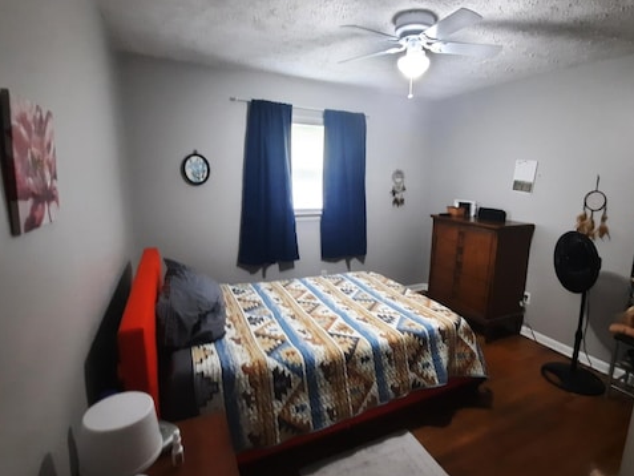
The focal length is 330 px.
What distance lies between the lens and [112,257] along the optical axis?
2140 millimetres

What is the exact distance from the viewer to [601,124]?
255cm

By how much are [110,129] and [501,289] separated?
11.6 ft

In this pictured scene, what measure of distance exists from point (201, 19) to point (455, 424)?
10.5 feet

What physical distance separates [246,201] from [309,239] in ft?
2.86

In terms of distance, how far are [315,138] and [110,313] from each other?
2663mm

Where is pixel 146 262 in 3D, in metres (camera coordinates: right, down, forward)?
(-1.20, 0.17, 2.47)

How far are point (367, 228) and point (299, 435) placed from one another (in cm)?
276

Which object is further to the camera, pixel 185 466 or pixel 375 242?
pixel 375 242

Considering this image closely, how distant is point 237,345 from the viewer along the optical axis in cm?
198

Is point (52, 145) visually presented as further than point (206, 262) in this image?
No

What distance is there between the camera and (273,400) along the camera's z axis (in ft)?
5.82

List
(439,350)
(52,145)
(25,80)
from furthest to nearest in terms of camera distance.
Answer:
(439,350)
(52,145)
(25,80)

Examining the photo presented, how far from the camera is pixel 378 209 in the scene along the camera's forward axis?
13.8 ft

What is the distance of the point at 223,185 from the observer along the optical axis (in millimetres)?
3491

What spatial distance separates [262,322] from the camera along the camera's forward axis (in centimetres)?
230

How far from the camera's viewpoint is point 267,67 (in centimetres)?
319

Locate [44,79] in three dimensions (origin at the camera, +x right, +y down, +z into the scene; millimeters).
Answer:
(-861, -510, 1127)

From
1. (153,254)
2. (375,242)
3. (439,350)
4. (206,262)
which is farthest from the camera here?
(375,242)

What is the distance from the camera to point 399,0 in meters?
1.78

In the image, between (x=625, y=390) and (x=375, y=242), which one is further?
(x=375, y=242)

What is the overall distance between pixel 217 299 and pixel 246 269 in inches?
59.8

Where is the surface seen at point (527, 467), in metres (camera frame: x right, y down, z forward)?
(1.21, 1.32, 1.81)
